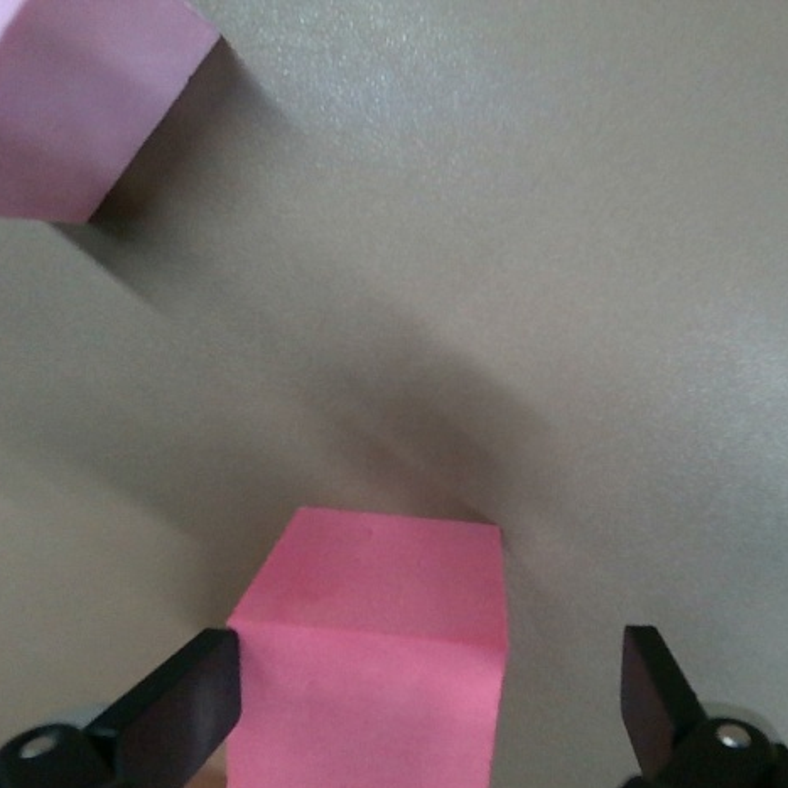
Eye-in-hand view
**Question:** Under 6.9 cm from my fingertips to the red cube at x=377, y=658?
[A] Yes [B] No
**Answer:** A

**Question:** Under 10 cm from my fingertips to the pink cube at x=48, y=102?
[A] No [B] Yes
**Answer:** A

